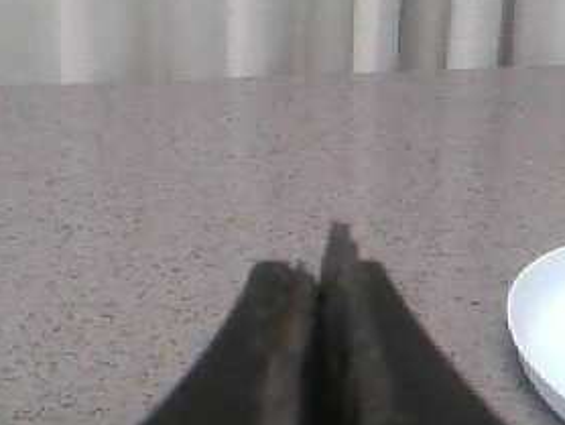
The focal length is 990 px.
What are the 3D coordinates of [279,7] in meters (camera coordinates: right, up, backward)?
(-0.003, 0.169, -0.809)

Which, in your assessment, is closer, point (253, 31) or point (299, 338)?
point (299, 338)

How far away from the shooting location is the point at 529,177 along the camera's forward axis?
0.64 meters

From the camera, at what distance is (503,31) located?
0.86 m

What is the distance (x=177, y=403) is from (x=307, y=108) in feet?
2.20

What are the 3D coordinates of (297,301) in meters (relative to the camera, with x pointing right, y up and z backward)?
(0.002, -0.009, -0.108)

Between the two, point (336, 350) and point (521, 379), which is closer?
point (336, 350)

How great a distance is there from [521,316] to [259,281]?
0.36 metres

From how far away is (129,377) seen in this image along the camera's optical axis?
444 millimetres

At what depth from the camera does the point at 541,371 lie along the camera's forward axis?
437 millimetres

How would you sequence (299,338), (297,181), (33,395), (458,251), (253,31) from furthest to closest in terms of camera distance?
(253,31) > (297,181) > (458,251) > (33,395) > (299,338)

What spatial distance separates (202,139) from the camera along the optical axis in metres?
0.69

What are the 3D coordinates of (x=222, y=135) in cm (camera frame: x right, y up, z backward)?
(-4.2, 5.4, -70.1)

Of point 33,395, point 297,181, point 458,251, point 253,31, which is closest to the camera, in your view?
point 33,395

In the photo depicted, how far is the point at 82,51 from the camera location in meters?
0.79

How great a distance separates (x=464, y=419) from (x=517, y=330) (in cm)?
37.2

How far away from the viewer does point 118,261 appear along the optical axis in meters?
0.54

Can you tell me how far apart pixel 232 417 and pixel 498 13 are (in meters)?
0.81

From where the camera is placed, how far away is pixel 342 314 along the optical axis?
0.354 feet

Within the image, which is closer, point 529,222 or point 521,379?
point 521,379

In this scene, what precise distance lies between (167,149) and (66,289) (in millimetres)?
184

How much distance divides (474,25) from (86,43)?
1.069 ft

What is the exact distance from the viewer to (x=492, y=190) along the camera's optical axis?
61.9 centimetres
